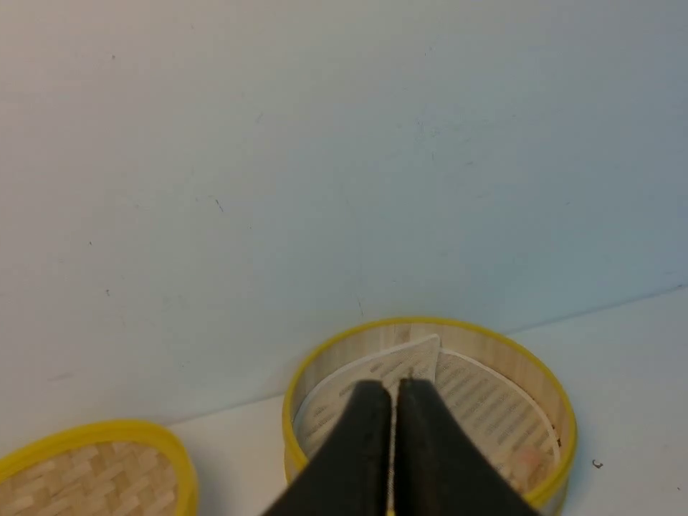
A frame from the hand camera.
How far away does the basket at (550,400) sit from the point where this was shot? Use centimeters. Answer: 60.0
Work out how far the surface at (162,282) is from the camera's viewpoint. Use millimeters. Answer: 564
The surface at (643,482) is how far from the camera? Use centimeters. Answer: 57.8
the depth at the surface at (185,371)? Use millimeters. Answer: 624
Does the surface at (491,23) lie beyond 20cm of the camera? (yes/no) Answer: yes
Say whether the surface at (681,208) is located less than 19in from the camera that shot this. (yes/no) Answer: no
